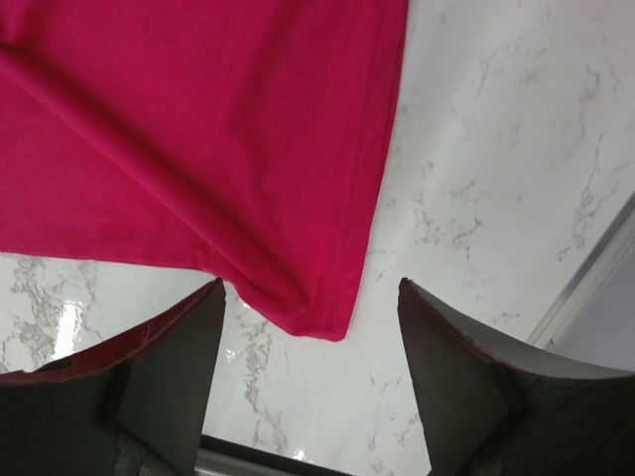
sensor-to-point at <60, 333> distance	28 cm
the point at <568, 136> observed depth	25 cm
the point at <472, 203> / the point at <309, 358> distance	17 cm
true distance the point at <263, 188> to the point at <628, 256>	27 cm
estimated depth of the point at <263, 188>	25 cm
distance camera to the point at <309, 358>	30 cm
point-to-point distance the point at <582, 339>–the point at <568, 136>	17 cm
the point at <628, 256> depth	28 cm
